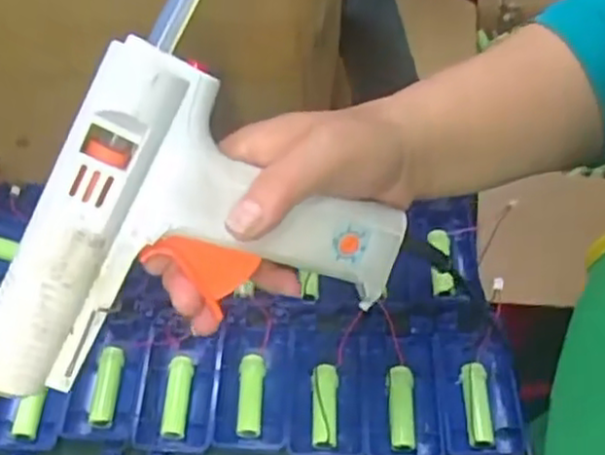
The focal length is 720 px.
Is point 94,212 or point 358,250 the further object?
point 358,250

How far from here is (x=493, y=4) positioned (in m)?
0.863

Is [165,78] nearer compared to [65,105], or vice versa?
[165,78]

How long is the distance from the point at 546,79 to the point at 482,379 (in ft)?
0.584

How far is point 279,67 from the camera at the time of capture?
43.1 centimetres

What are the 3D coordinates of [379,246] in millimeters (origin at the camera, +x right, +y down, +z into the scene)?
(38, 9, 349)

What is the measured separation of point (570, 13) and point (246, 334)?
0.268 m

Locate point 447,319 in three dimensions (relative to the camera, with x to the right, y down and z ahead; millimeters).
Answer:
(92, 58, 455)

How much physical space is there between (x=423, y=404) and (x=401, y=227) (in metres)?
0.135

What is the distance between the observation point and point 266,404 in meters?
0.433

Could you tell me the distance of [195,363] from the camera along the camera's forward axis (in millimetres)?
453

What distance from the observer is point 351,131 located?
32.7 cm

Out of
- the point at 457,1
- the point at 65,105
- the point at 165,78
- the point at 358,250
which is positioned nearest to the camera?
the point at 165,78

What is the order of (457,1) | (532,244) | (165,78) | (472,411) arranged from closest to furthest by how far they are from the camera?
(165,78), (472,411), (532,244), (457,1)

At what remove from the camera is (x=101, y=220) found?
1.039 ft

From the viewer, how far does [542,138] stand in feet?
1.268

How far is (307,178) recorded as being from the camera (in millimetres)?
317

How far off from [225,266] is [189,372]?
0.124 metres

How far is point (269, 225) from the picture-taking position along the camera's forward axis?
0.314 m

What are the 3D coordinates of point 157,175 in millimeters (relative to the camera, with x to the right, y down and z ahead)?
(-65, -23, 319)

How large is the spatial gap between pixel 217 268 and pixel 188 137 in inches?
2.65

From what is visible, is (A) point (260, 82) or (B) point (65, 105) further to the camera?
(B) point (65, 105)

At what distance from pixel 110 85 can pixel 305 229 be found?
0.110 m
